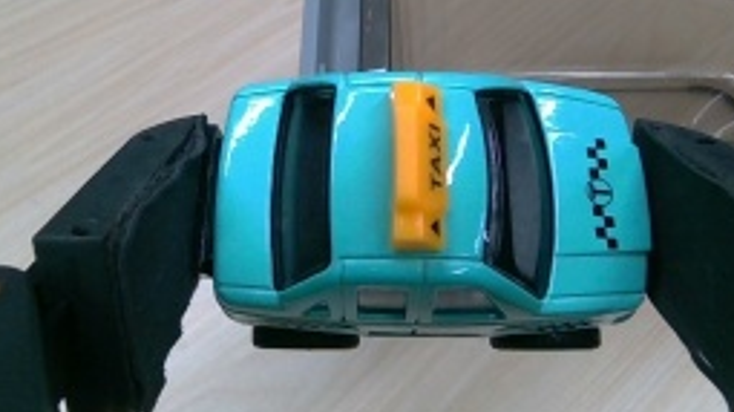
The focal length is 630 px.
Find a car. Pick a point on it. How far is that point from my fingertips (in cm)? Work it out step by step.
Where the fingertips would meet: pixel (425, 165), depth ≈ 11.2 cm
Car: pixel (427, 197), depth ≈ 8.0 cm
Forward = object depth - fingertip depth = 8.0 - 11.2 = -3.2 cm
Right of the fingertips ≈ -0.3 cm
Down from the fingertips ≈ 0.2 cm
Total distance = √(forward² + right² + down²) = √((-3.2)² + (-0.3)² + 0.2²) = 3.2 cm
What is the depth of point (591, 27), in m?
0.338
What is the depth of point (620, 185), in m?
0.088
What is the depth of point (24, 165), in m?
0.337
